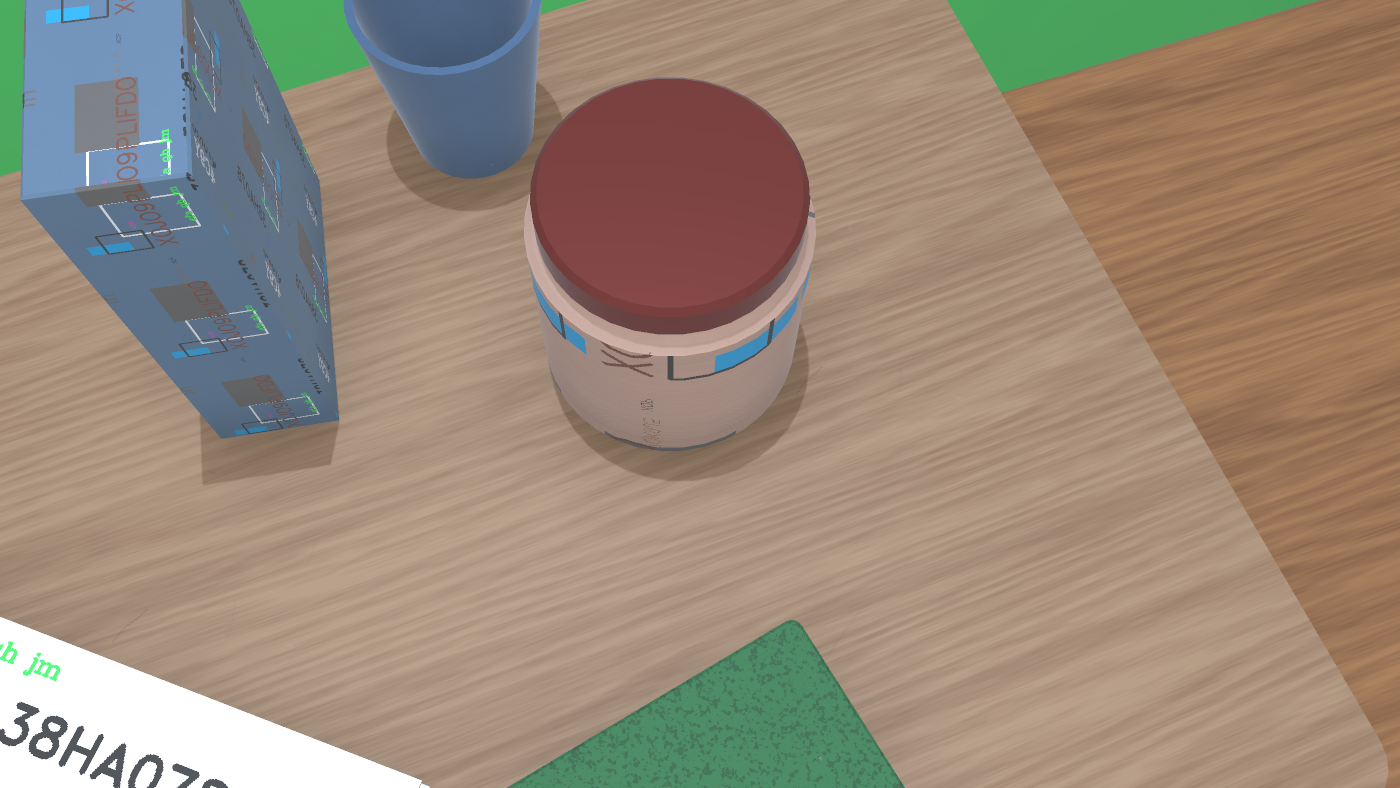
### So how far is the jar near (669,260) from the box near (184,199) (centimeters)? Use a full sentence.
In the real scene, the jar near (669,260) and the box near (184,199) are separated by 12.8 cm, point to point.

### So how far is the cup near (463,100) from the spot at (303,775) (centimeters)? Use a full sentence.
In the real scene, the cup near (463,100) and the spot at (303,775) are separated by 22.2 cm, point to point.

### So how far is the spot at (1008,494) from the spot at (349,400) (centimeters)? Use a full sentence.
In the real scene, the spot at (1008,494) and the spot at (349,400) are separated by 23.1 cm, point to point.

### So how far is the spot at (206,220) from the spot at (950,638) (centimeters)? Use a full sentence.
In the real scene, the spot at (206,220) and the spot at (950,638) are separated by 26.1 cm, point to point.

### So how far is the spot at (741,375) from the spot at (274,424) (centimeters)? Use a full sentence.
In the real scene, the spot at (741,375) and the spot at (274,424) are separated by 16.5 cm, point to point.

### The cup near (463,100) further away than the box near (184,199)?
yes

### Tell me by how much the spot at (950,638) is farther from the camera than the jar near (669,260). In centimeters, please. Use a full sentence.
The camera's distance to the spot at (950,638) is greater than its distance to the jar near (669,260) by 6.2 cm.

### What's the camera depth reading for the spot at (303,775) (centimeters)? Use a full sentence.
Measured from the camera, the spot at (303,775) is 40.0 cm away.

